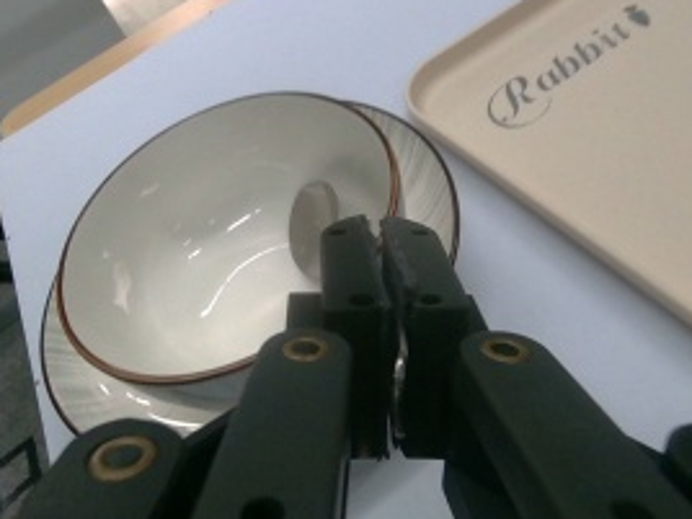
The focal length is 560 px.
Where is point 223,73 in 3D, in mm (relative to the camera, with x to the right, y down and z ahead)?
(-85, -128, 389)

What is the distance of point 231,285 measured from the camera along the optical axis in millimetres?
230

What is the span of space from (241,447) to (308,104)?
0.16 m

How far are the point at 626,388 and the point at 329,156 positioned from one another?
12.8 centimetres

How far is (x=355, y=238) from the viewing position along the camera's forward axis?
4.61 inches

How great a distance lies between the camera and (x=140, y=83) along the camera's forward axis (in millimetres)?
415

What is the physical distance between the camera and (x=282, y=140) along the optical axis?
0.22 m

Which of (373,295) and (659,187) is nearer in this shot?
(373,295)

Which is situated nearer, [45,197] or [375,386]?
[375,386]

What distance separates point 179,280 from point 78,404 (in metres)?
0.06

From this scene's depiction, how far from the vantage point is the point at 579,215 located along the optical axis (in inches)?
8.90

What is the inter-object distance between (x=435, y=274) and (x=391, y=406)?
2.3 cm

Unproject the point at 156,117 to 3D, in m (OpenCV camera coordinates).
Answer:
(-0.128, -0.096, 0.379)

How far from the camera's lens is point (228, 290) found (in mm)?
230

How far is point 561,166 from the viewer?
9.60 inches

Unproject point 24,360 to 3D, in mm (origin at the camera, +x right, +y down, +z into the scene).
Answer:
(-765, 240, 1304)

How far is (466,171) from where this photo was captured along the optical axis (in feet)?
0.85

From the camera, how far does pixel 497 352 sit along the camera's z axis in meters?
0.08

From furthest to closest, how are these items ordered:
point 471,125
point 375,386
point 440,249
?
point 471,125 → point 440,249 → point 375,386

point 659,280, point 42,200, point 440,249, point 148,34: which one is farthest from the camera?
point 148,34

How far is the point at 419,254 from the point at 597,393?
11.2cm

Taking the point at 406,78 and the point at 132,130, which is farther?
the point at 132,130

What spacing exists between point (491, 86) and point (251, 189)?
143 mm
